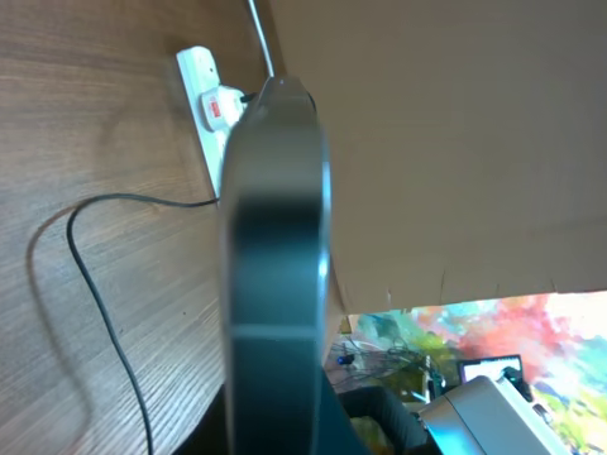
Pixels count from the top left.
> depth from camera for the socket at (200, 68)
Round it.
49 centimeters
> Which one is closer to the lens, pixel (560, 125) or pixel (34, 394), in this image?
pixel (34, 394)
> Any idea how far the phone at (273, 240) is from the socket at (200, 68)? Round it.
49 centimeters
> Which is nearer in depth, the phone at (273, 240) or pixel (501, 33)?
the phone at (273, 240)
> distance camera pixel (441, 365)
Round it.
256 centimeters
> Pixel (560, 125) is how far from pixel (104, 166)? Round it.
78 centimeters
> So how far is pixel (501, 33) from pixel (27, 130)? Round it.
77 centimeters
